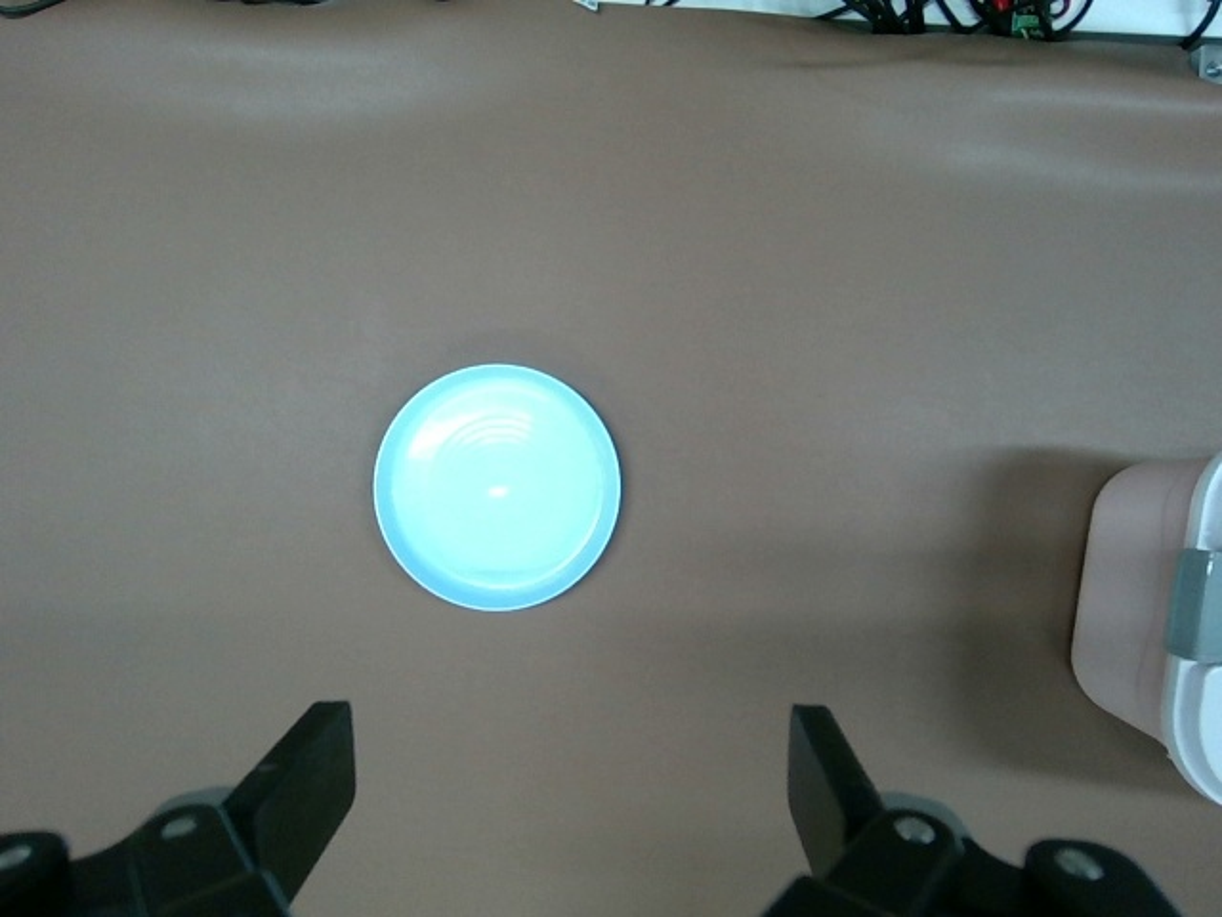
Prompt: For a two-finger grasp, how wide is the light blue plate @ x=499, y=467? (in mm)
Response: 184 millimeters

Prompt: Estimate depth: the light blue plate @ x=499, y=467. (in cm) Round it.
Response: 57 centimeters

